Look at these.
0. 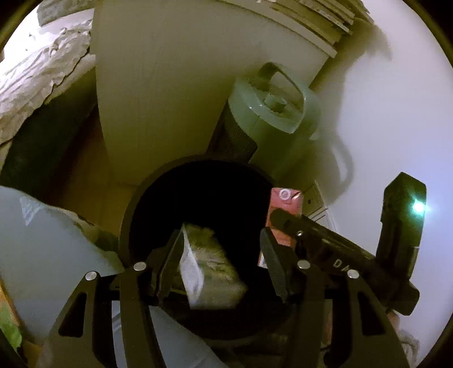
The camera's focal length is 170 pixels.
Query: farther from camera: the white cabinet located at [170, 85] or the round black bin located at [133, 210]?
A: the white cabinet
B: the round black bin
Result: A
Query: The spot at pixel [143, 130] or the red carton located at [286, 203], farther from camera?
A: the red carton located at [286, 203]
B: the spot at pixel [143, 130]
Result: B
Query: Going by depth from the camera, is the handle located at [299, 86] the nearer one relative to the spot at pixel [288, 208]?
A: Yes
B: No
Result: B
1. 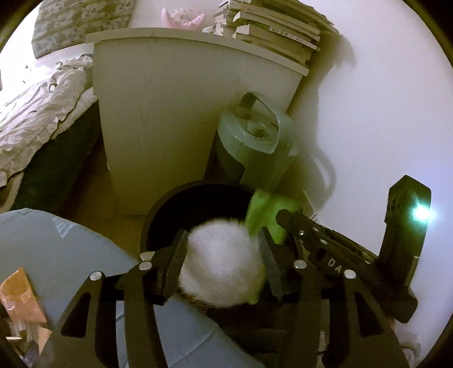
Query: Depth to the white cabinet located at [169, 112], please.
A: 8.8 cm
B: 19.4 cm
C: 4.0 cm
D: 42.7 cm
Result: D
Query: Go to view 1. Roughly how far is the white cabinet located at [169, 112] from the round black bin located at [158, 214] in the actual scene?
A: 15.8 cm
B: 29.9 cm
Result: B
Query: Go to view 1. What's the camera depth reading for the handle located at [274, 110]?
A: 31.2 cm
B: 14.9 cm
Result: A
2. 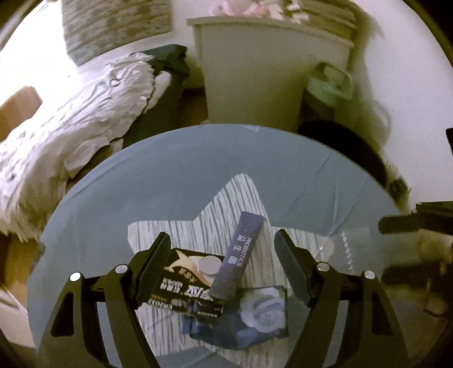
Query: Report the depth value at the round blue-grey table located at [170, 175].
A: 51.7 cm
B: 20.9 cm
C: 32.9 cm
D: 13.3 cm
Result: B
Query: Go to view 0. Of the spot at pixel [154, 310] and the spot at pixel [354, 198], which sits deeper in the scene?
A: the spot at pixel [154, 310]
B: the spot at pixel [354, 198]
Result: B
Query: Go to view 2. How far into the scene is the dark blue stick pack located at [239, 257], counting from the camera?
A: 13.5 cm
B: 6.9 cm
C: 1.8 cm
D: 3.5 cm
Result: A
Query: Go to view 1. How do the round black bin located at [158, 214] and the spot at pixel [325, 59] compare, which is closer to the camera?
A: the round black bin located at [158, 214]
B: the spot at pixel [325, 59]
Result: A
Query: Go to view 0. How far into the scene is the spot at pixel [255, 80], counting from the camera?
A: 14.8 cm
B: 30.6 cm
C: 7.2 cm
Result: B
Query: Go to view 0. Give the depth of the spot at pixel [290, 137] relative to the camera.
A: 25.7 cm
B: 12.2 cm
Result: A
